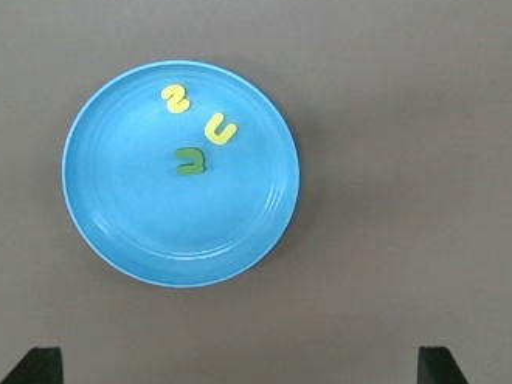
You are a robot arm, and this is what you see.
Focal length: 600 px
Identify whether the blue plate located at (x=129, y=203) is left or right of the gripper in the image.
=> left
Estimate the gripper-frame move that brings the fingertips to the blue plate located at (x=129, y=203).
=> left: 0.122 metres, down: 0.031 metres, forward: 0.358 metres
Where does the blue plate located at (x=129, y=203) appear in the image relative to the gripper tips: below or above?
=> above
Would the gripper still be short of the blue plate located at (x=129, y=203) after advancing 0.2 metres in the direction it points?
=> yes
